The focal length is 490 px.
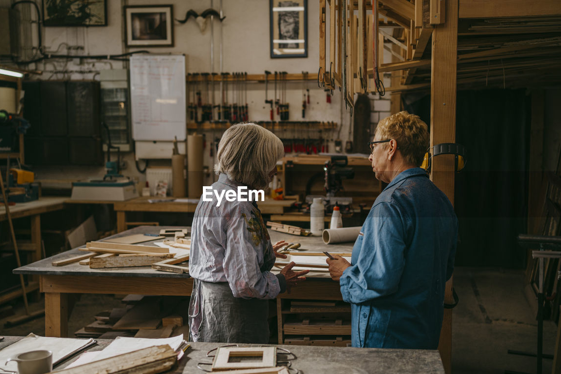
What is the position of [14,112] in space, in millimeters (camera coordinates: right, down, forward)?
(-2911, -815, 5334)

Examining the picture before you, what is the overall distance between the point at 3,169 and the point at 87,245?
2.75 metres

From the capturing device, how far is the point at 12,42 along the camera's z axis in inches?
235

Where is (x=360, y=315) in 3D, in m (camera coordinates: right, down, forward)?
(0.30, 0.48, 1.81)

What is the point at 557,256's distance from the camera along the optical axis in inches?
107

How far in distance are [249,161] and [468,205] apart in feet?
14.4

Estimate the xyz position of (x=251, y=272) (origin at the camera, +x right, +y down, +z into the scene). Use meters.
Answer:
(-0.11, 0.32, 1.84)

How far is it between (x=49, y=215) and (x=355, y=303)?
17.3 ft

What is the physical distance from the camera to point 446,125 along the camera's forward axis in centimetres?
208

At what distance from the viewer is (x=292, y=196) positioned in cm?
520

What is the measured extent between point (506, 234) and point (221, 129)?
11.7 feet

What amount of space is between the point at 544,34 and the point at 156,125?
4426 mm

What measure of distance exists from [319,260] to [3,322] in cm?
324

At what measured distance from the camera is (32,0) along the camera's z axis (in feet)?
20.0

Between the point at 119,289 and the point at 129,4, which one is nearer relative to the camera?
the point at 119,289

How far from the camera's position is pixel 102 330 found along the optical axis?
3053 mm

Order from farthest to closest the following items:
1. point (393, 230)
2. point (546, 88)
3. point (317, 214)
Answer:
point (546, 88)
point (317, 214)
point (393, 230)

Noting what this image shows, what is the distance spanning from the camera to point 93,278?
103 inches

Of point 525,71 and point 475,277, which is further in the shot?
point 475,277

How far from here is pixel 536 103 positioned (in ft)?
18.0

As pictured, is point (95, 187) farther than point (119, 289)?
Yes

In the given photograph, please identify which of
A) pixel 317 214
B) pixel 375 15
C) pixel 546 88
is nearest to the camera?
pixel 375 15

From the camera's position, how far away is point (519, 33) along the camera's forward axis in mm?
2363
